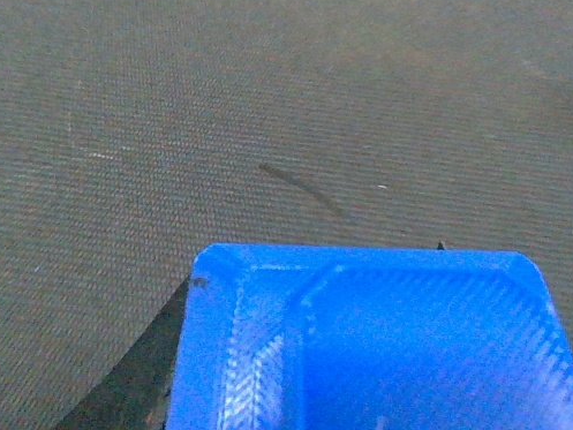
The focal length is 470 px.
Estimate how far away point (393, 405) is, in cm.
5.6
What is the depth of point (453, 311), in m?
0.06
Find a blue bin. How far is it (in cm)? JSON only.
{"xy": [313, 338], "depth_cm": 5.9}
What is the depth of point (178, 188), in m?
0.18
